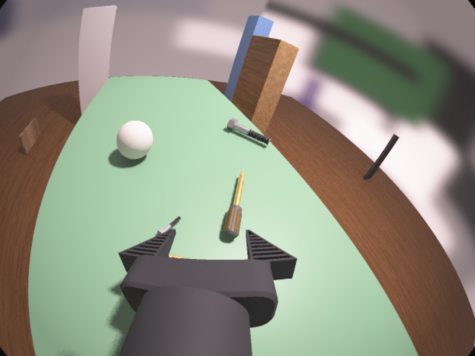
> how far do I still have to push forward to be even with the spot at (81, 196)
About 0.042m, forward only.
> Please estimate how far the ball lies ahead of the gripper tips along its pointing axis.
Approximately 0.113m.
> Relative to the claw's center line in the wrist camera, how far up or down is the ball?
Shift 0.083m up to line up.
> Specify the displacement of the fingertips to the bolt at (246, 131), resolved along the gripper's left-right, up-down and forward-back axes.
0.057m right, 0.081m up and 0.312m forward in the gripper frame.
> Q: lateral offset of the bolt at (169, 225) from the end effector's fingertips.
0.058m left, roughly.
> Operator here: in the gripper camera, should I jog up or down to aim at the spot at (117, 179)?
Up.
